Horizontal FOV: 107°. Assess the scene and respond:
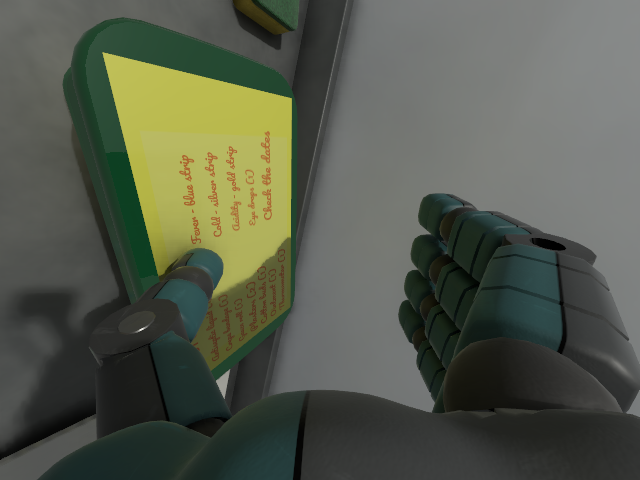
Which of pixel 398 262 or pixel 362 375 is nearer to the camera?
pixel 398 262

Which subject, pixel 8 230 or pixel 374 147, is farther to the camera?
pixel 374 147

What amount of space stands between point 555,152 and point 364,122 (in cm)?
18.1

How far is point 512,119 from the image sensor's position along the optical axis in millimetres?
216

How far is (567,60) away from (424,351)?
0.263m

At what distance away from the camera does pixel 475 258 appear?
0.102 metres

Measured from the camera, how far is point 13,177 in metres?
0.150

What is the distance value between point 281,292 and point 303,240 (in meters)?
0.081

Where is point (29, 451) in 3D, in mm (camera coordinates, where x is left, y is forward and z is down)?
(217, 179, 158)

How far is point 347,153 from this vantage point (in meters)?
0.299

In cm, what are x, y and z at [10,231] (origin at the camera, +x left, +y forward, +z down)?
(20.1, 15.5, -0.6)

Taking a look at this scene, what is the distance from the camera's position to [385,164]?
0.901 feet

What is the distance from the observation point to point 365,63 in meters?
0.286

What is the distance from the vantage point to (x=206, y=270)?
151mm

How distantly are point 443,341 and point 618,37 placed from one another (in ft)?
0.889

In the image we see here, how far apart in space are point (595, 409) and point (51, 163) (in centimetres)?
26.8

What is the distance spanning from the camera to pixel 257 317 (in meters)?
0.262

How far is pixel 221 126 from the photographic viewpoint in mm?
170

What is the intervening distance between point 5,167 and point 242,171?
0.457 ft

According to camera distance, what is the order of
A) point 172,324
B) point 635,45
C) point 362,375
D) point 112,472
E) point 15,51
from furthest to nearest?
point 362,375 > point 635,45 > point 15,51 > point 172,324 > point 112,472

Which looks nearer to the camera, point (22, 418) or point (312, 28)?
point (22, 418)

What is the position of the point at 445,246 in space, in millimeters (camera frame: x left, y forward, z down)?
(-76, 145, 4)

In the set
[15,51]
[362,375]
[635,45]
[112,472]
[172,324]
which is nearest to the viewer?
[112,472]
